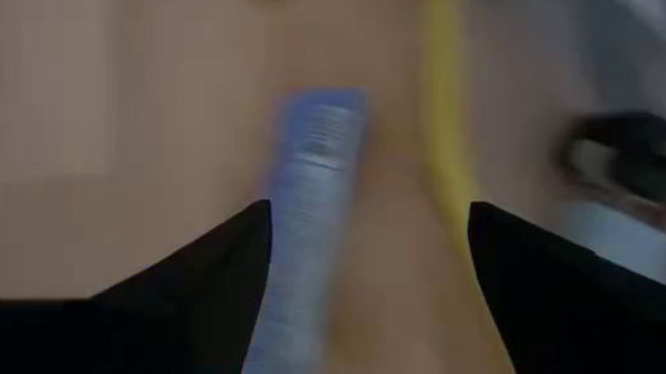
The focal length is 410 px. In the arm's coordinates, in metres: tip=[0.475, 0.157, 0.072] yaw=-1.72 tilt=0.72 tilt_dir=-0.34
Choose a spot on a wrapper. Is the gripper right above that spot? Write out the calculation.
Wrapper: pixel (305, 204)
Spot straight below the gripper: (327, 247)
Offset right in the picture ≈ -0.011 m
Offset up in the picture ≈ 0.017 m
Picture right, in the arm's axes = (cos(yaw), sin(yaw)) = (cos(-1.72), sin(-1.72)) = (-0.149, -0.989)
Picture up, in the arm's axes = (-sin(yaw), cos(yaw)) = (0.989, -0.149)
Move = offset right × picture right + offset up × picture up = -0.011 × (-0.149, -0.989) + 0.017 × (0.989, -0.149) = (0.018, 0.008) m
Goal = tip + move = (0.475, 0.157) + (0.018, 0.008) = (0.493, 0.165) m
Distance to move = √(0.018² + 0.008²) = 0.01970 m
Lined up (within 0.02 m)? 0.01970 < 0.02, so yes
